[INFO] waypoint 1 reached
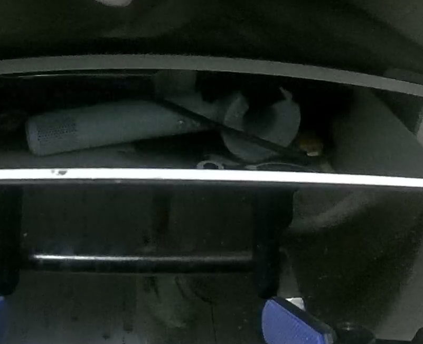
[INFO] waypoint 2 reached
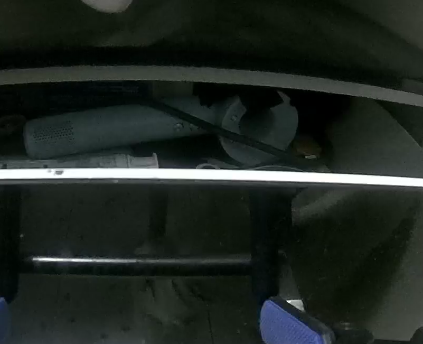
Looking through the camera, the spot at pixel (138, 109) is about 32.3 centimetres away.
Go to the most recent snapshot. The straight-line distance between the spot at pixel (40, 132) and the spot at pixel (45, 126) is 0.6 centimetres.
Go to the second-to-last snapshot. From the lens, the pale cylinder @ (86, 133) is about 27.9 centimetres away.
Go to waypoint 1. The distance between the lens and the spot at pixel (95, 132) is 28.1 centimetres.
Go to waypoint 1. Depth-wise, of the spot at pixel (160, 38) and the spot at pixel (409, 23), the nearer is the spot at pixel (160, 38).
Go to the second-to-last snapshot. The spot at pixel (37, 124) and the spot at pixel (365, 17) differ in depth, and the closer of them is the spot at pixel (37, 124).
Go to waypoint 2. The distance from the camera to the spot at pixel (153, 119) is 32.3 centimetres.
